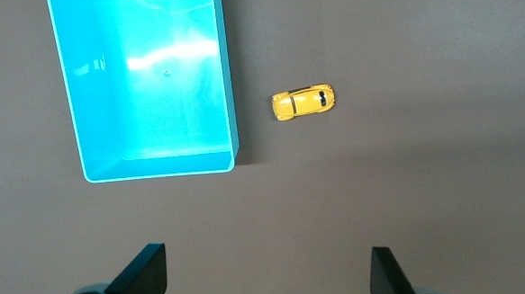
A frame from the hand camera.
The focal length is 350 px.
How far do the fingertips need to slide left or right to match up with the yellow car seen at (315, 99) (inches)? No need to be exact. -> That's 2 in to the right.
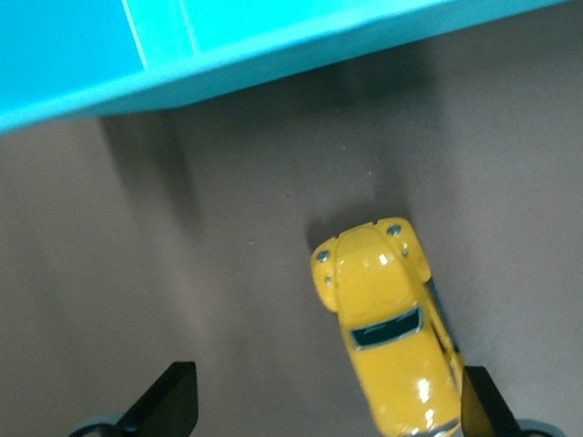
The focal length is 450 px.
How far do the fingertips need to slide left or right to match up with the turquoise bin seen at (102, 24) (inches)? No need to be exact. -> That's 3 in to the left.
